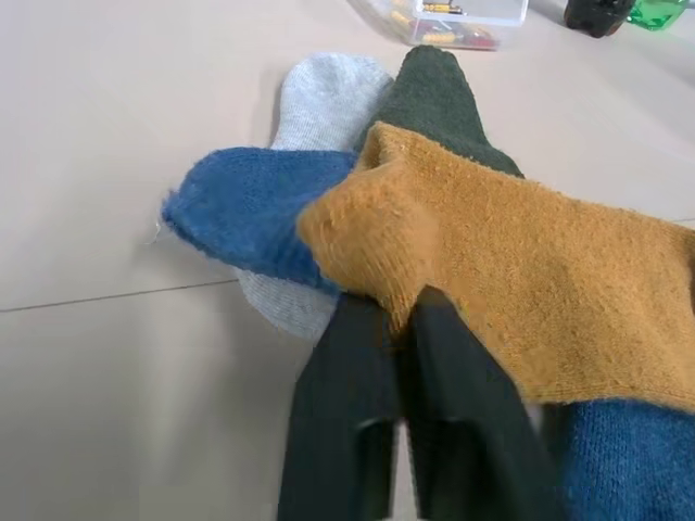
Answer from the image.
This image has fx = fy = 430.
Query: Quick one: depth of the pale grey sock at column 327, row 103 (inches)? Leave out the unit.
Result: 8.9
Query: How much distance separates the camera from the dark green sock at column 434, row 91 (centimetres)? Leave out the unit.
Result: 21.6
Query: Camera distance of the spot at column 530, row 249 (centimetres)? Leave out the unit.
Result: 13.3
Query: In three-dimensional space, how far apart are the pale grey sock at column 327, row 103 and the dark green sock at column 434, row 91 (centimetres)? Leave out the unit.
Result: 5.6
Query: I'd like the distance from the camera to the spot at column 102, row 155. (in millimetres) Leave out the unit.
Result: 180
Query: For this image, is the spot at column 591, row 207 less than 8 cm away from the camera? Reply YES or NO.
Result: NO
